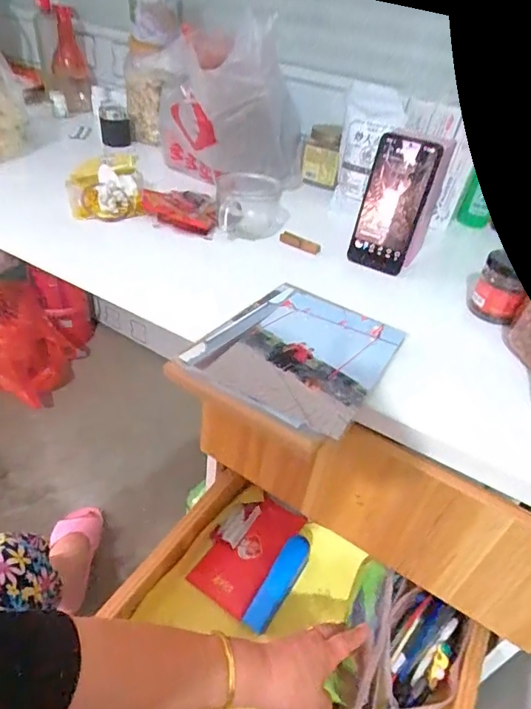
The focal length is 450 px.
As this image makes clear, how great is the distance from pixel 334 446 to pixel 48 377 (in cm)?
119.1

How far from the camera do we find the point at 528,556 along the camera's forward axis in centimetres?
37.8

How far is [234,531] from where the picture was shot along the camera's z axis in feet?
1.969

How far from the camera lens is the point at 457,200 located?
0.745m

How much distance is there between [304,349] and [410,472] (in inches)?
5.75

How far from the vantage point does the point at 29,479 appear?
114.0cm

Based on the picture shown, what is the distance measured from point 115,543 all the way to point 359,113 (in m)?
0.982

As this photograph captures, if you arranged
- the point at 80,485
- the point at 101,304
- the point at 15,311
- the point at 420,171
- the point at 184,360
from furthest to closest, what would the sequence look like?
the point at 101,304 → the point at 15,311 → the point at 80,485 → the point at 420,171 → the point at 184,360

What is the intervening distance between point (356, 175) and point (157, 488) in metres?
0.867

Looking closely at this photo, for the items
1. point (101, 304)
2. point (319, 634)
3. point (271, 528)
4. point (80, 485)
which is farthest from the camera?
point (101, 304)

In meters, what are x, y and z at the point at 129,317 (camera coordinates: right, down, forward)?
(-0.482, -0.129, 1.598)

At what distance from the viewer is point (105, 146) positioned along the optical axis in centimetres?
94.9

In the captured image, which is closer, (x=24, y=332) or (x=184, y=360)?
(x=184, y=360)

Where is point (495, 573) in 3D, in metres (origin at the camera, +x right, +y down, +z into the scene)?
(0.209, 0.198, 0.410)

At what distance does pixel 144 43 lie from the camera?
81.3 centimetres

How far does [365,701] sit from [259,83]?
0.792 meters

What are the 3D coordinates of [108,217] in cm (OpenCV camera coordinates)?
(-23.2, -20.3, 66.8)

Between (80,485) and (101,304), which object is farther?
(101,304)

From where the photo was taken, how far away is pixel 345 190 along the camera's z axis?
751 mm

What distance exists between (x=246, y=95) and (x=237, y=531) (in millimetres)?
640

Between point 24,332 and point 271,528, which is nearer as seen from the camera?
point 271,528

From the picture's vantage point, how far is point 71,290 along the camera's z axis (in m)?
1.487

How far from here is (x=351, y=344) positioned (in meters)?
0.446
